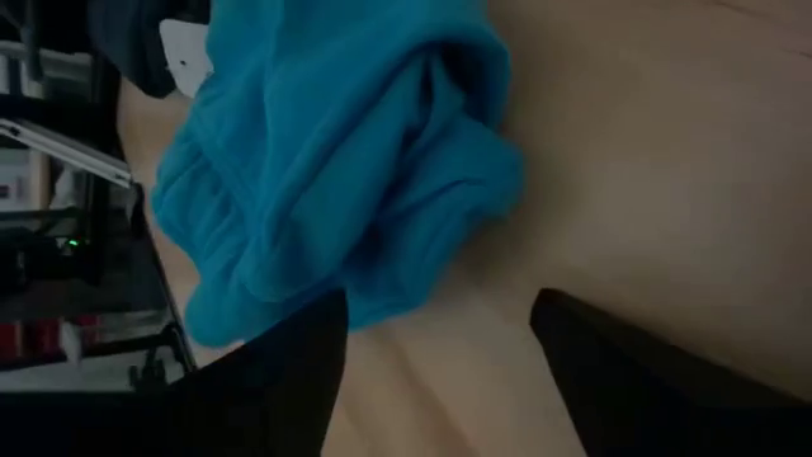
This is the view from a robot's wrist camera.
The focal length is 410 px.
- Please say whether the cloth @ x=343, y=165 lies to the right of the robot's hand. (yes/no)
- no
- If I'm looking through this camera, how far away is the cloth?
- around 9.8 cm
